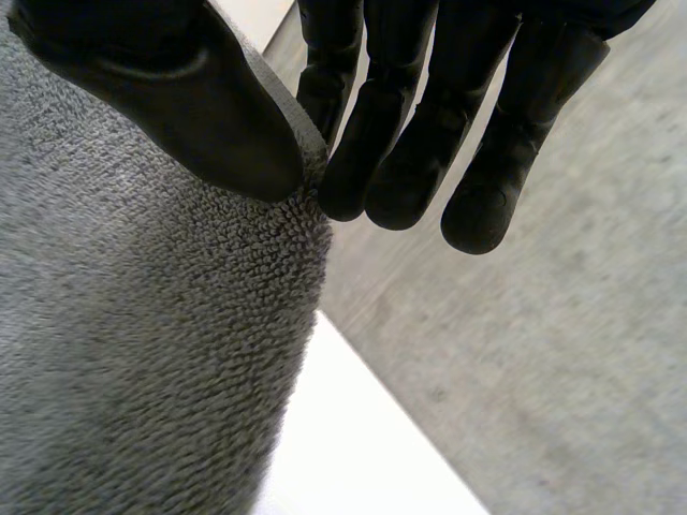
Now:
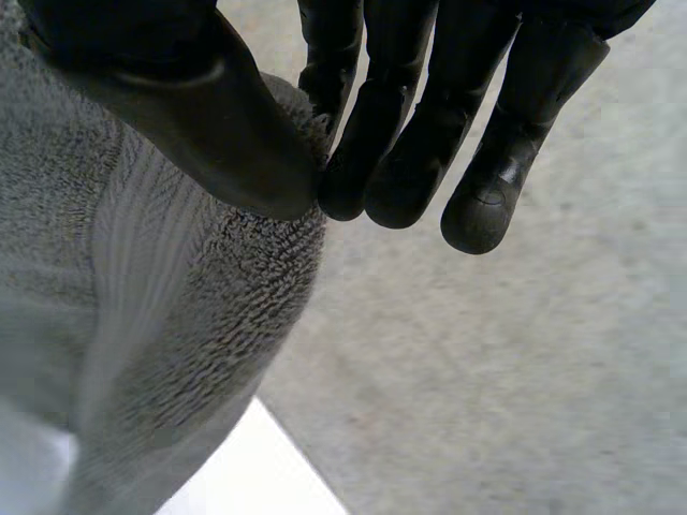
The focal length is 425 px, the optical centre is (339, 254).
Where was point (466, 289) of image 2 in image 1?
[673, 341]
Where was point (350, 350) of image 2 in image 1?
[533, 406]
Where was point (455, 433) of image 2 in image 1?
[680, 513]
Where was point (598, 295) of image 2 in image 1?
out of view
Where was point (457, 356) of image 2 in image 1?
[670, 420]
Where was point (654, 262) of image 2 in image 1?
out of view
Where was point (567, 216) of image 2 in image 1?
out of view
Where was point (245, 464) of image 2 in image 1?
out of view
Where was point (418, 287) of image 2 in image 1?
[608, 338]
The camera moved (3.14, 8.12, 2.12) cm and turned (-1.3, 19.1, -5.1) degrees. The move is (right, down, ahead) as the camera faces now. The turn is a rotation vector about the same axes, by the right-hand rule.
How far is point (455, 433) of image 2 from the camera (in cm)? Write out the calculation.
Match in image 1: (680, 513)
Lens distortion: small
Without the rotation = (680, 513) rotated by (1.3, -19.1, 5.1) degrees = (470, 477)
Parallax in y = 477 - 433 = 44 px
Pixels from centre = 477 - 254 = 223 px
Depth = (focal length * move down - pixels from centre * move ahead) / parallax = (425 * 8.12 - 223 * 2.12) / 44 = (3451 - 472.76) / 44 = 2978.24 / 44 = 67.7 cm
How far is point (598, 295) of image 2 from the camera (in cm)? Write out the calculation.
Match in image 1: out of view, so can't triangulate
Estimated depth ≈ 64.1 cm
